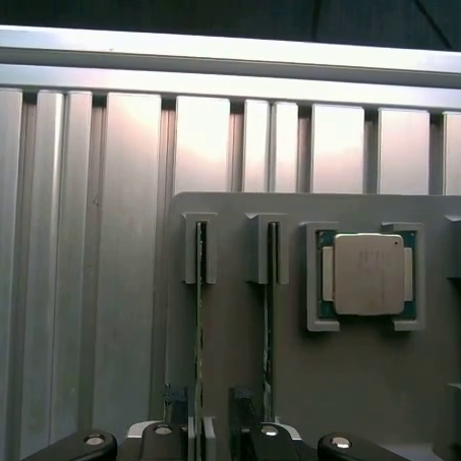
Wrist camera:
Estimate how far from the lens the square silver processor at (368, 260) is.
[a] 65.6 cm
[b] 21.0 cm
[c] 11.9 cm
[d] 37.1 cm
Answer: b
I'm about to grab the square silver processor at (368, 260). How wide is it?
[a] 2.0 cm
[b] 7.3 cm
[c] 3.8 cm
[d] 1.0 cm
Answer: c
